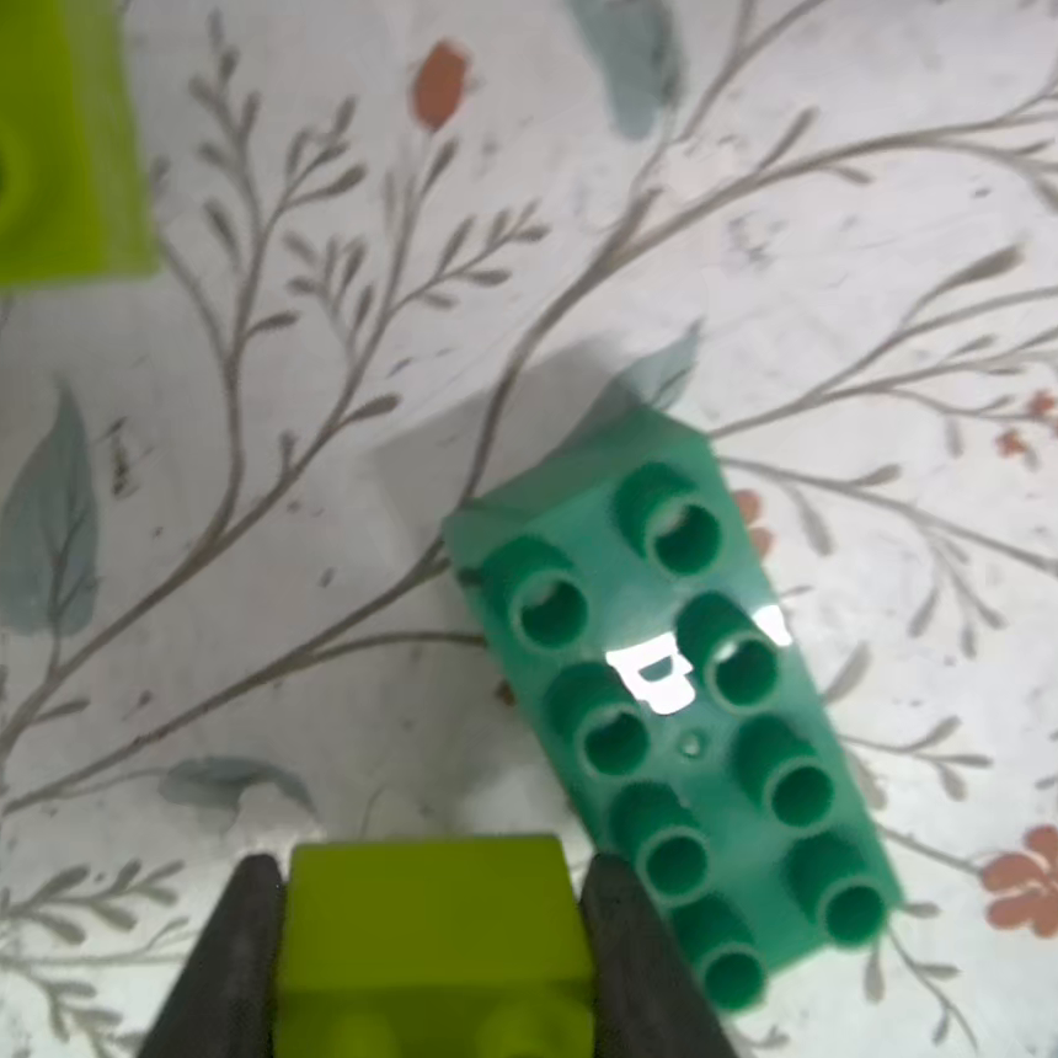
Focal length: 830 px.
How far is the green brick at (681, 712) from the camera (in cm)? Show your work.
Actual size: about 3.1 cm
Edge pixels: (555, 771), (803, 657)
Size in the image = sqrt((803 - 555)^2 + (771 - 657)^2) = 273 px
Depth = focal length * actual size / size in the image = 830 * 3.1 / 273 = 9.4 cm
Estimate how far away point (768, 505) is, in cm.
11.0
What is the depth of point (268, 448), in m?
0.106
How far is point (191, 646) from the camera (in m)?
0.109
